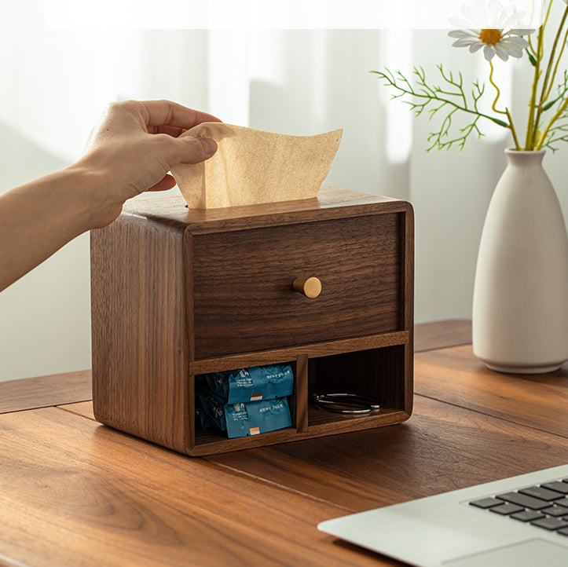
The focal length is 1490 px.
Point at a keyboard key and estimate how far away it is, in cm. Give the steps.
Pixel: (524, 500)
Opposite edges: (497, 495), (548, 506)
Span in pixels = √((548 − 497)² + (506 − 495)²) = 52 px
True span ≈ 3.4 cm
Distance = focal length × true span / span in pixels = 1490 × 3.4 / 52 = 97.4 cm
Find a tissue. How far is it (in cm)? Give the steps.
Pixel: (254, 167)
Opposite edges: (174, 177), (335, 155)
Span in pixels = √((335 − 174)² + (177 − 155)²) = 162 px
True span ≈ 12.4 cm
Distance = focal length × true span / span in pixels = 1490 × 12.4 / 162 = 114.0 cm
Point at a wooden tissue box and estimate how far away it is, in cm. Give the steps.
Pixel: (251, 311)
Opposite edges: (93, 330), (412, 292)
Span in pixels = √((412 − 93)² + (330 − 292)²) = 321 px
True span ≈ 24.4 cm
Distance = focal length × true span / span in pixels = 1490 × 24.4 / 321 = 113.3 cm
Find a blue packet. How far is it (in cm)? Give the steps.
Pixel: (251, 383)
Opposite edges: (196, 378), (293, 380)
Span in pixels = √((293 − 196)² + (380 − 378)²) = 97 px
True span ≈ 7.3 cm
Distance = focal length × true span / span in pixels = 1490 × 7.3 / 97 = 112.1 cm
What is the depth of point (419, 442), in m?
1.140
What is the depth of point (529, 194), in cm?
130.6
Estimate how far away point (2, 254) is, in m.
1.052
